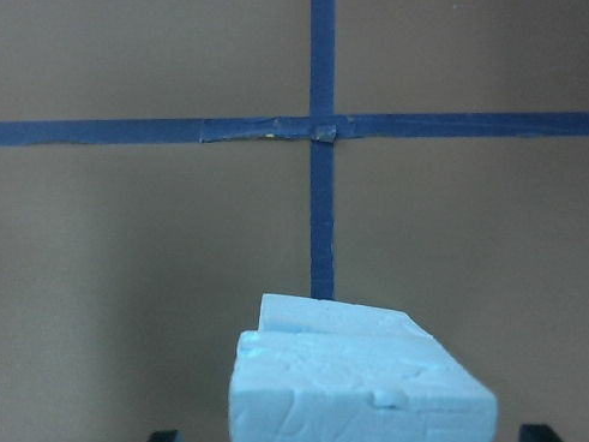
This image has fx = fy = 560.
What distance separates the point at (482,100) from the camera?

approx. 23 cm

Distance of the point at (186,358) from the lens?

approx. 23 cm

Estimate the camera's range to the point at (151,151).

approx. 23 cm

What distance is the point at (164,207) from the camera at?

approx. 23 cm

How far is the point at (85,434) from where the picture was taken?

approx. 24 cm

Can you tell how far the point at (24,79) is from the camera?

approx. 23 cm

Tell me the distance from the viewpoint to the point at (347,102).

approx. 23 cm

